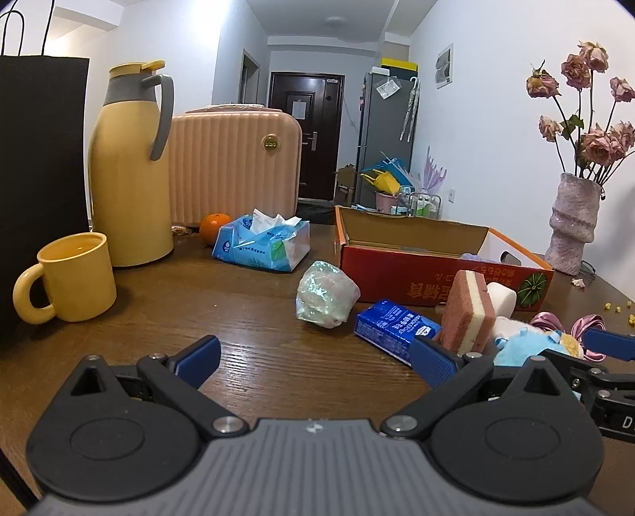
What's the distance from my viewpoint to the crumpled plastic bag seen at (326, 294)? Estimated at 293 mm.
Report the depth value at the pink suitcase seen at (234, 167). I'd say 517 mm.
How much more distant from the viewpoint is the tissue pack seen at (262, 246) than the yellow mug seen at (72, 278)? Estimated 187 mm.
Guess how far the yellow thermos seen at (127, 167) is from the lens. It's roughly 342 mm from the lens.
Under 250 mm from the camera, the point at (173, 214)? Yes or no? no
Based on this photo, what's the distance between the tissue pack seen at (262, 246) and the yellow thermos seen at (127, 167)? About 235 mm.
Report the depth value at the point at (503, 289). Its depth is about 294 mm.
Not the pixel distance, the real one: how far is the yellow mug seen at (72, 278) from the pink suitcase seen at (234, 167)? approx 357 mm
